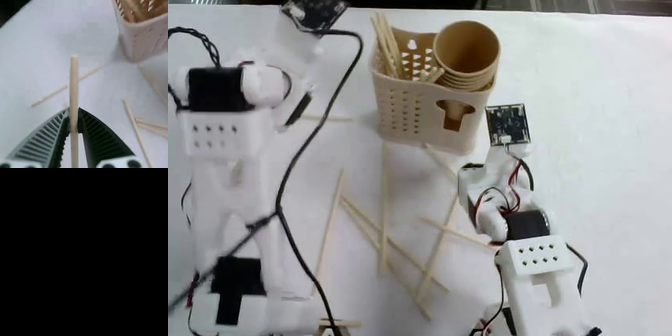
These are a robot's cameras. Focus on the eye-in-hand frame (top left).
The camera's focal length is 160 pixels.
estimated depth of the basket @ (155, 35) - 9.5 in
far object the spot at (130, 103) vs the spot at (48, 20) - the spot at (48, 20)
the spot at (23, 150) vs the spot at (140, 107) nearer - the spot at (23, 150)
